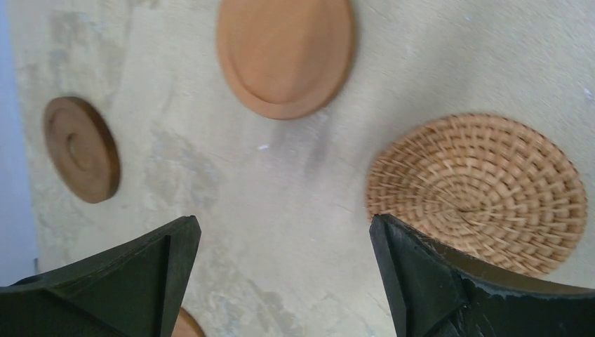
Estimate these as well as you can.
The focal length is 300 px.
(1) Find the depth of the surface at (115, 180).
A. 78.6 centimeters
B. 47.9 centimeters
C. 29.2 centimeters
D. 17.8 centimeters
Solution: C. 29.2 centimeters
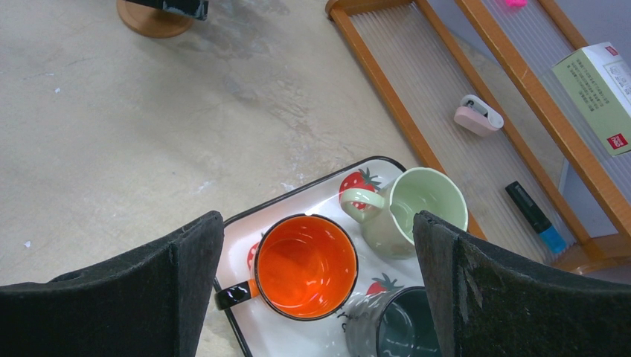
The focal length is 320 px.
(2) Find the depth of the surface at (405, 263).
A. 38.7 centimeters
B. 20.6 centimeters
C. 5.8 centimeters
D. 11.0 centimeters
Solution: A. 38.7 centimeters
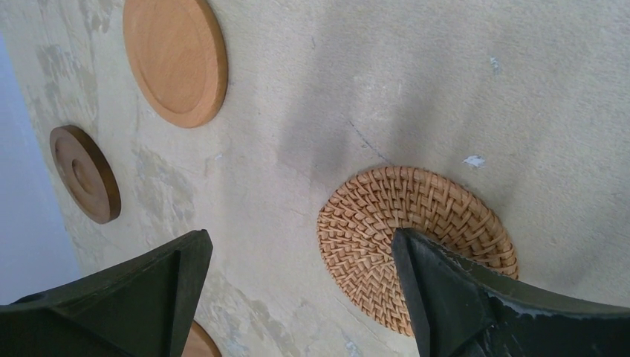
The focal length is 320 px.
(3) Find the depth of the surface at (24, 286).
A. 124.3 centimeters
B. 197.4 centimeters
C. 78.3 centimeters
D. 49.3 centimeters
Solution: D. 49.3 centimeters
